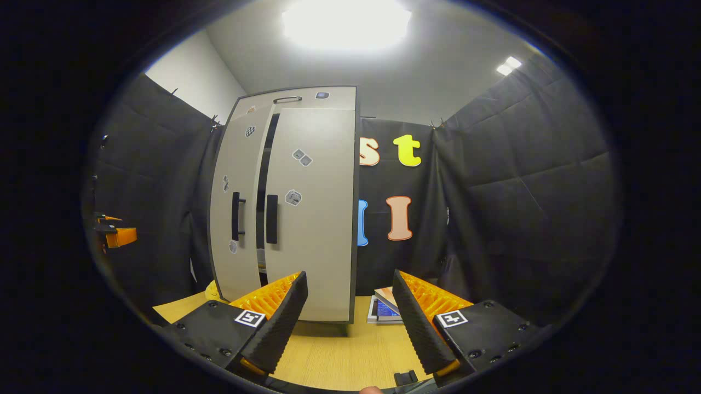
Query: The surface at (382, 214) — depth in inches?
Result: 41.9
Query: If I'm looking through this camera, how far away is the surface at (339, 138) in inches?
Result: 19.5
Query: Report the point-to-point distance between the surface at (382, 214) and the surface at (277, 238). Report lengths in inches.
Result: 29.2
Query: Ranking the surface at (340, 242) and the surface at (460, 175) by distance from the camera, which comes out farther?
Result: surface at (460, 175)
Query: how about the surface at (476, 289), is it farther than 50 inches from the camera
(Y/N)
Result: N.
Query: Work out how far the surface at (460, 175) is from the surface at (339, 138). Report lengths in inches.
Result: 31.0
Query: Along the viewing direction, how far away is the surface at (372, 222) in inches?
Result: 41.3
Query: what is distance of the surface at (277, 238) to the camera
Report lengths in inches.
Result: 17.2
